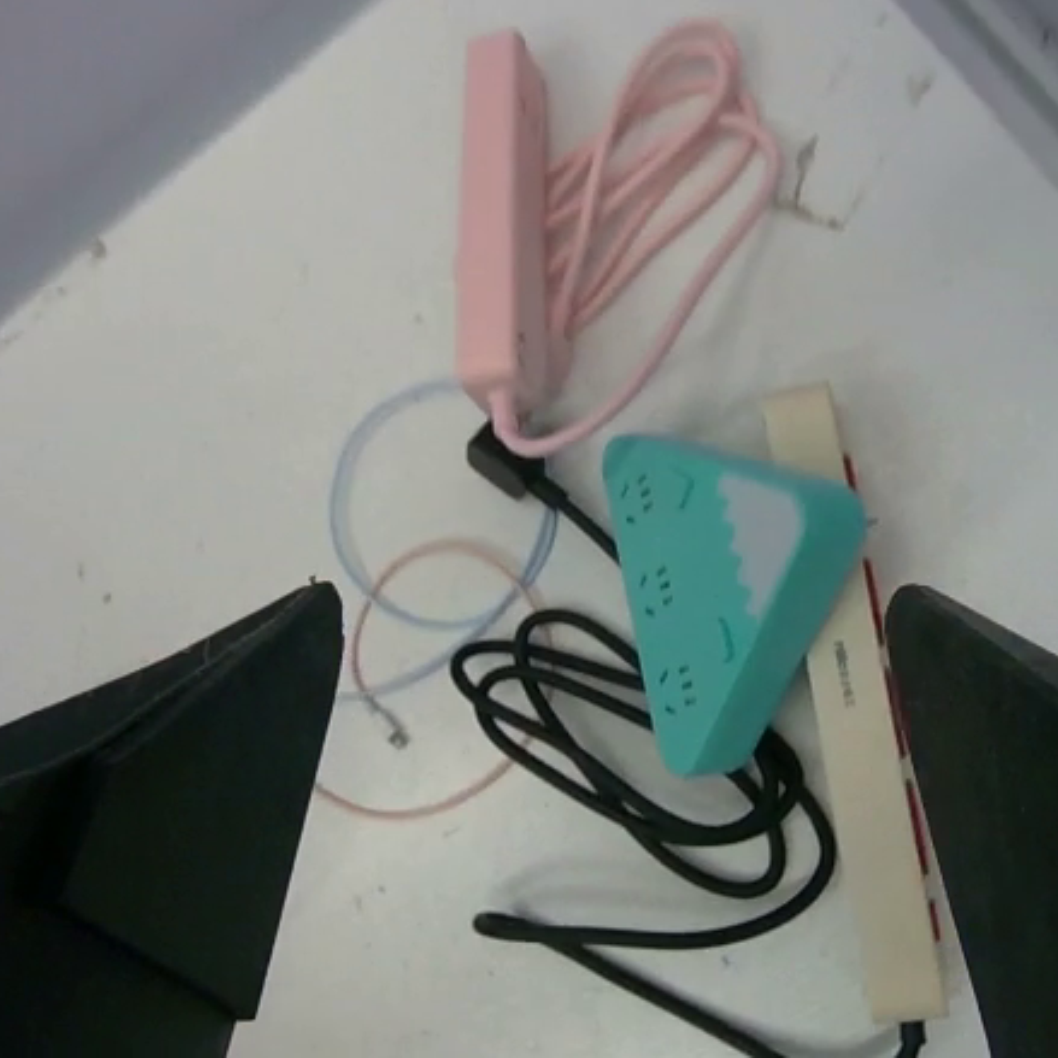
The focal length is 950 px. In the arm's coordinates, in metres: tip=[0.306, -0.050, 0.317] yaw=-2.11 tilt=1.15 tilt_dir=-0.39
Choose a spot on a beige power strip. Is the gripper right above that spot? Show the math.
Beige power strip: at (878, 830)
Going straight down, the gripper lands at: (820, 682)
Error right in the image ≈ 0.019 m
Error up in the image ≈ -0.055 m
Image right, in the arm's axes = (cos(yaw), sin(yaw)) = (cos(-2.11), sin(-2.11)) = (-0.513, -0.858)
Image up, in the arm's axes = (-sin(yaw), cos(yaw)) = (0.858, -0.513)
Move = error right × image right + error up × image up = 0.019 × (-0.513, -0.858) + (-0.055) × (0.858, -0.513) = (-0.057, 0.012) m
Goal = tip + move = (0.306, -0.050) + (-0.057, 0.012) = (0.249, -0.038) m
Distance to move = √((-0.057)² + 0.012²) = 0.058 m
Lined up (within 0.02 m)? 0.058 ≥ 0.02, so no
